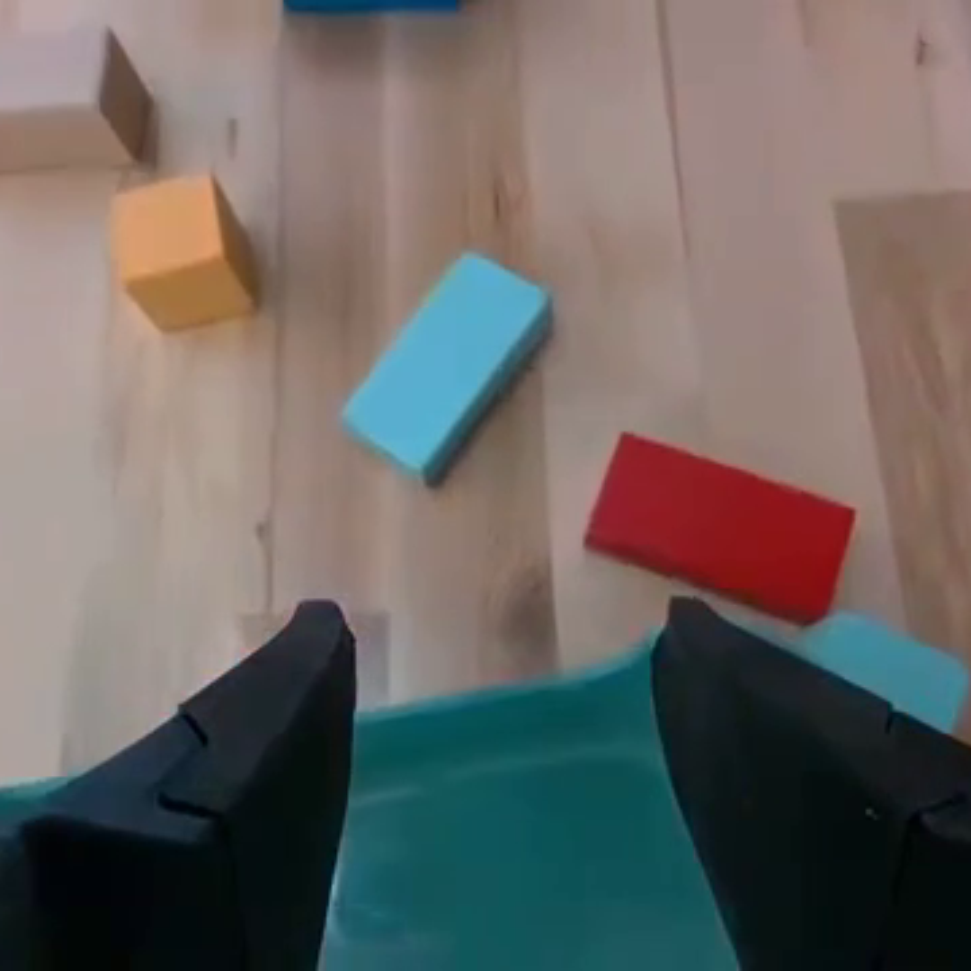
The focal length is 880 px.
Prompt: Which way along the image's horizontal axis does the blue block seen at (470, 338) need to go to meet the plain wooden block seen at (31, 103)? Reply with left or right.
Response: Left

Prompt: Considering the location of the blue block seen at (470, 338), what displacement along the camera's left/right, up/down and forward/back would the red block seen at (710, 524) need to reach it? A rough figure will do.
Response: Left by 2 inches / up by 2 inches / forward by 1 inch

Prompt: gripper needs to close in on the plain wooden block seen at (31, 103) — up or down in the frame?
Response: Up

